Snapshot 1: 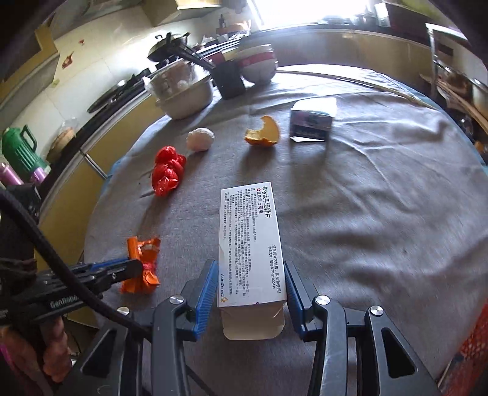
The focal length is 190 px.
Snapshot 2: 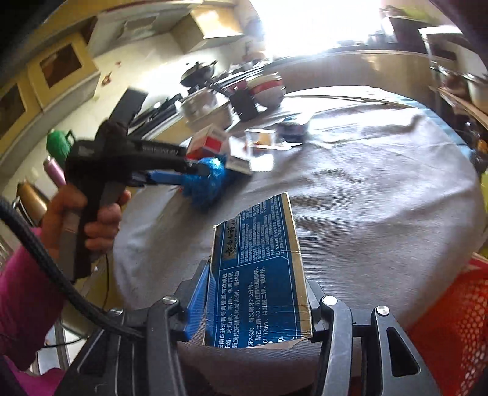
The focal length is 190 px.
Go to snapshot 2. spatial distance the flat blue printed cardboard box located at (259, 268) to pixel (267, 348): 7.4cm.
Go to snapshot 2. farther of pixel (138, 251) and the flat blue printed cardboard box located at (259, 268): Pixel (138, 251).
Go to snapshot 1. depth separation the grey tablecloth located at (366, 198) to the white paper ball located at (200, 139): 11.9cm.
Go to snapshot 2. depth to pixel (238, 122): 59.8cm.
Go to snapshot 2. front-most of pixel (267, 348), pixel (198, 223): Pixel (267, 348).
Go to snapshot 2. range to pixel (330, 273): 13.7cm.
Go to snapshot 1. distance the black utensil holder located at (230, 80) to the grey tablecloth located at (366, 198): 44.4cm.
